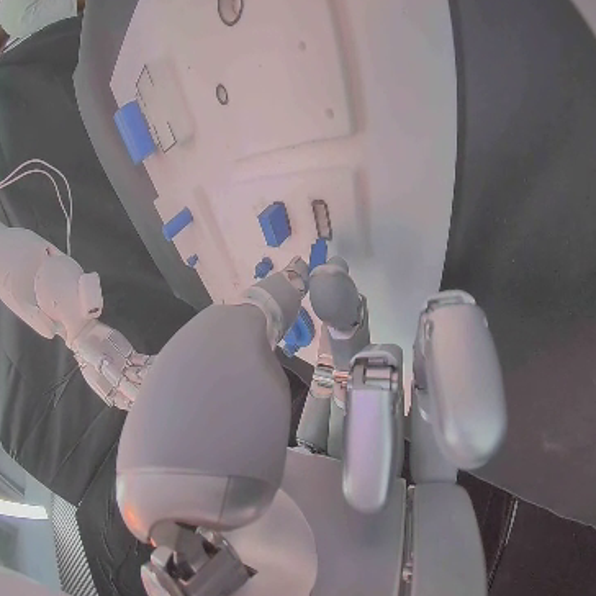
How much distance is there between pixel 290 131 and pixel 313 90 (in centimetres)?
2.6

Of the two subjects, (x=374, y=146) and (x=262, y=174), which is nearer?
(x=374, y=146)

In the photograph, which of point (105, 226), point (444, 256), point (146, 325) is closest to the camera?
point (444, 256)

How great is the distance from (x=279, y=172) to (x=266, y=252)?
3.11 inches

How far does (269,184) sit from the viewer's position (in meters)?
0.154

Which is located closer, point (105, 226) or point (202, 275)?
point (202, 275)

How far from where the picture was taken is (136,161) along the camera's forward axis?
21.2 centimetres

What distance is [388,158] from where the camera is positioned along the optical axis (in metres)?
0.101

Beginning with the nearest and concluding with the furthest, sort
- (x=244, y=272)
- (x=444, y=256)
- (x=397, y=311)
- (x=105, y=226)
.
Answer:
(x=444, y=256) → (x=397, y=311) → (x=244, y=272) → (x=105, y=226)

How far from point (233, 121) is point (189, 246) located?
20.8 centimetres

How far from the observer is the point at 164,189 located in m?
0.277

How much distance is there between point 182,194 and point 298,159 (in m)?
0.169

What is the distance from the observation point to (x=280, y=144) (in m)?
0.127

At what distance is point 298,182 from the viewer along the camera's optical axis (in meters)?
0.137

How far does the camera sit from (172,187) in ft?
0.845

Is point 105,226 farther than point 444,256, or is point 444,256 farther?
point 105,226

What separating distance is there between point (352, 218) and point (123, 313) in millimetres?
1253

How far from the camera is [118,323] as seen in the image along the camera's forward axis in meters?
0.922

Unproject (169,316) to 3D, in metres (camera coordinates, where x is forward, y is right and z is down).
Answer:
(1.185, -0.768, 0.078)

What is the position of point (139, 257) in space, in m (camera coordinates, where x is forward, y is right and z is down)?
(0.977, -0.822, -0.186)

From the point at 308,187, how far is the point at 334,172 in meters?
0.021

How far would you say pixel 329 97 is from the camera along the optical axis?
94mm

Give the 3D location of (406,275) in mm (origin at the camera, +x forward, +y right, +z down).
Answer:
(132, 69, -12)
